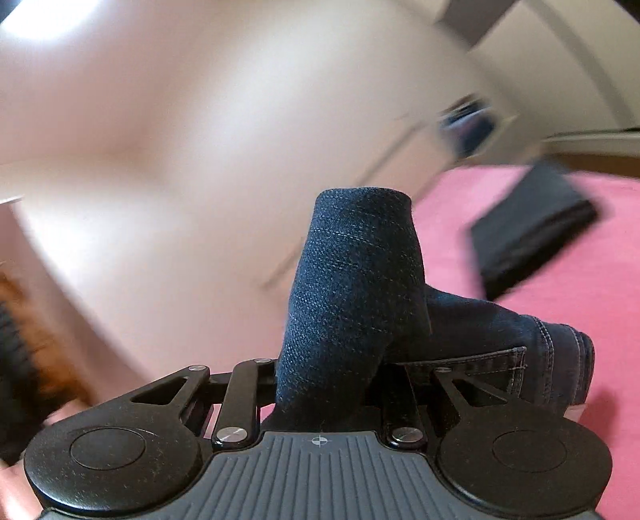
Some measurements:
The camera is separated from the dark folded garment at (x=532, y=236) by 48.4 cm.
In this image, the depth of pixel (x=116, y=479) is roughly 3.9 cm.
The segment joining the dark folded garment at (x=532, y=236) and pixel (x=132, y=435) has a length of 65.9 cm.
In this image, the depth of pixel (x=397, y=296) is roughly 7.6 cm.
